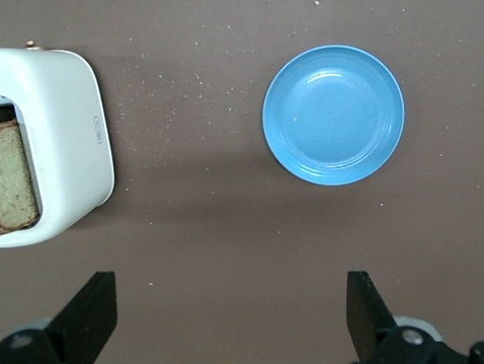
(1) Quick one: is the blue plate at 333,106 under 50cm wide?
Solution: yes
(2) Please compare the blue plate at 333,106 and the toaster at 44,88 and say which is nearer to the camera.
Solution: The toaster is nearer the lens.
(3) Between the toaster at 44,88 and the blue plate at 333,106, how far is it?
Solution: ~37.0cm
